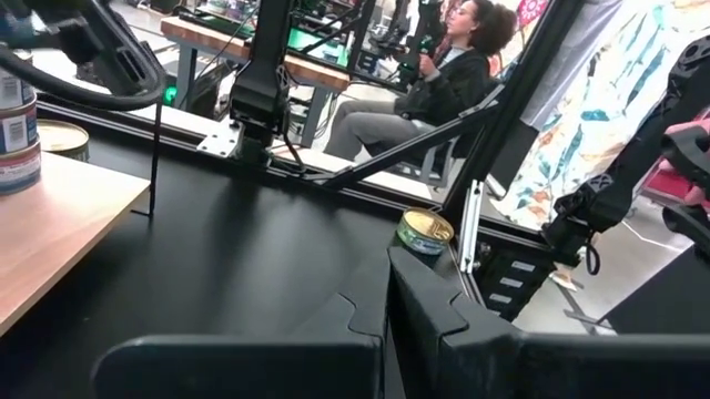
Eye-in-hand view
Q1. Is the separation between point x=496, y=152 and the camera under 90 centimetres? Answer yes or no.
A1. Yes.

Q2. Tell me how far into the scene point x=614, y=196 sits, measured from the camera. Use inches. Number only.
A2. 24.4

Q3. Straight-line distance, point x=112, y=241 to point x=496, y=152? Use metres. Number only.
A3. 0.539

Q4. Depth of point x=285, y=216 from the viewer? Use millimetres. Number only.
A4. 526

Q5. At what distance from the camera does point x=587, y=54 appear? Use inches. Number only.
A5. 111.3

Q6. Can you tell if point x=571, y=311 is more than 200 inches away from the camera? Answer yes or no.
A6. No.

